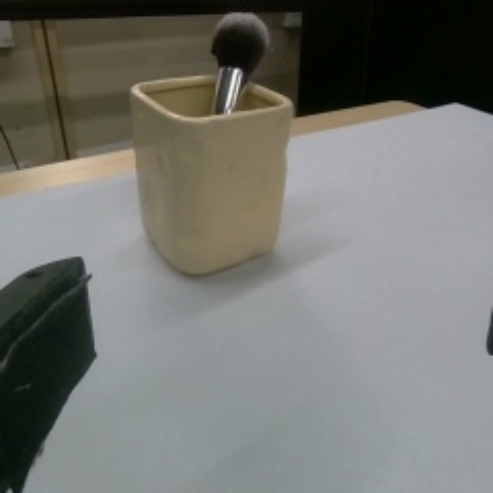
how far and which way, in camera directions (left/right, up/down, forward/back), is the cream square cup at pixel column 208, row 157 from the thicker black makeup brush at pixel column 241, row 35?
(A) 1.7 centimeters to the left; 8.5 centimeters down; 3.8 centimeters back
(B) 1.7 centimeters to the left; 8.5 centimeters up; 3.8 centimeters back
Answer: A
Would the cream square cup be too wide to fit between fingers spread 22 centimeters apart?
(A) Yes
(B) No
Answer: B
